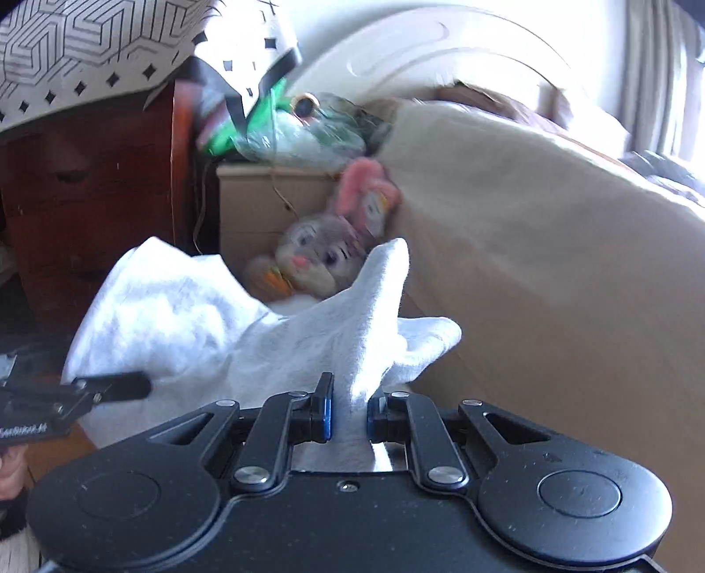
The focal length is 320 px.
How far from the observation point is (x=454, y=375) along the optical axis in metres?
0.52

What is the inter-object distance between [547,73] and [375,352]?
1462mm

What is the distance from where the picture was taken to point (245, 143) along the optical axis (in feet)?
2.06

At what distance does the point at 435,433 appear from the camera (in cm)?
7.3

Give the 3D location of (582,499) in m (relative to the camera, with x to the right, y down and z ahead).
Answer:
(0.043, 0.035, 0.040)

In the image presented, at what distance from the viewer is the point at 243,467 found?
57 millimetres

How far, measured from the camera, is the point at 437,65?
0.85 meters

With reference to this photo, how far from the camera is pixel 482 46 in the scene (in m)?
0.81

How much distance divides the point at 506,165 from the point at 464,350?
0.30 meters

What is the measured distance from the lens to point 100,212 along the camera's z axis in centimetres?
39.5

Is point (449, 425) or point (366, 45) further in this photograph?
point (366, 45)

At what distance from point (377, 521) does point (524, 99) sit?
1.42 m

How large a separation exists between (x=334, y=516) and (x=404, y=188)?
664mm

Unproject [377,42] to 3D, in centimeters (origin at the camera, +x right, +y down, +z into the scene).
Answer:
(9.7, -81.8, 76.8)

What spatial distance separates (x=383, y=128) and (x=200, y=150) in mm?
443

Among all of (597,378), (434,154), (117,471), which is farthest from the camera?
(434,154)

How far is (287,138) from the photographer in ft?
2.17

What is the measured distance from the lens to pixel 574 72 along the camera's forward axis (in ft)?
2.87

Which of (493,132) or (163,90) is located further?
(493,132)

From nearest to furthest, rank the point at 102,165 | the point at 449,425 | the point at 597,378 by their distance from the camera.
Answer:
the point at 449,425 → the point at 597,378 → the point at 102,165

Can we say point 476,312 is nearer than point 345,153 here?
Yes

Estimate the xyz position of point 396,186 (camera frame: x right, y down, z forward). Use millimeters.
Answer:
(106, -250, 649)

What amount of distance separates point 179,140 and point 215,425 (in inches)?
20.08
